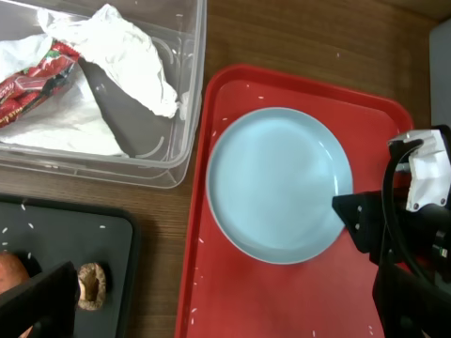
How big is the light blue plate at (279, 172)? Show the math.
Real size ≈ 18.3 cm
Opposite edges: (260, 259), (297, 110)
Size in the image = sqrt((297 - 260)^2 + (259 - 110)^2) = 154 px
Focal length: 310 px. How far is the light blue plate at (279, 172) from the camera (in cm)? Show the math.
Depth = focal length * real size / size in the image = 310 * 18.3 / 154 = 36.8 cm
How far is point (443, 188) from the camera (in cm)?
28.2
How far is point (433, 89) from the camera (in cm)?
46.0
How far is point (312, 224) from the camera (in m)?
0.379
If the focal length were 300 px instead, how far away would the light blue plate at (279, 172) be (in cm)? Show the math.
Depth = focal length * real size / size in the image = 300 * 18.3 / 154 = 35.6 cm
